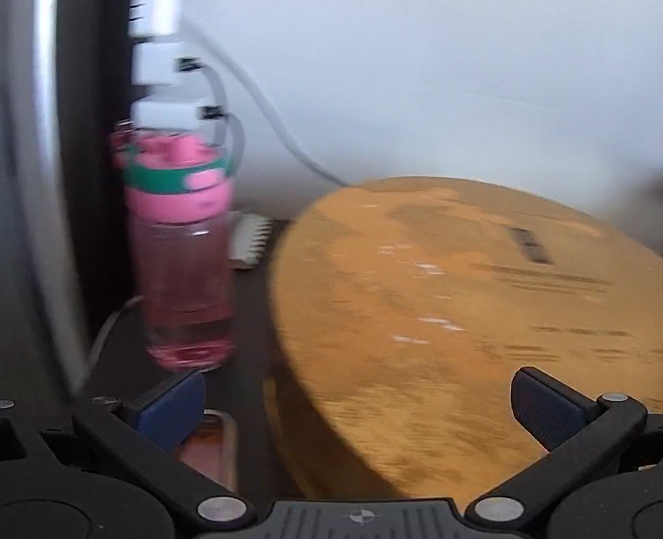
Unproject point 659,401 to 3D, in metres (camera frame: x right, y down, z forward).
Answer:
(0.173, 0.073, 0.201)

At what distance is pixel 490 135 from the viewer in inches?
21.45

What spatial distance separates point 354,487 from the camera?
0.610 feet

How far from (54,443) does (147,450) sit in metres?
0.027

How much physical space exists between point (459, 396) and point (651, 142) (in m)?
0.565

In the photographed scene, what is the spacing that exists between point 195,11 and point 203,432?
1.442 feet

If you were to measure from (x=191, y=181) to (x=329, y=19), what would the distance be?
31.1 cm

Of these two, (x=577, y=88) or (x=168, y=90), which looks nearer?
(x=168, y=90)

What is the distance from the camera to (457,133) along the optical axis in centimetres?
54.4

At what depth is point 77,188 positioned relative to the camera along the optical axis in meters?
0.410

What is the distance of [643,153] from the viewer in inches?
21.53

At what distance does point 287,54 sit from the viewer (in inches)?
19.49

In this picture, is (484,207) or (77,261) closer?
(484,207)

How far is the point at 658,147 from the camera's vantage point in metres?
0.541

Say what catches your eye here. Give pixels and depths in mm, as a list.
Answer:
- pink bottle [183,256]: 304 mm

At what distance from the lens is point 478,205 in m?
0.353

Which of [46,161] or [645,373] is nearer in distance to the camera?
[645,373]

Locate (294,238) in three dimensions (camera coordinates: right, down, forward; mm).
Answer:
(-23, -19, 293)
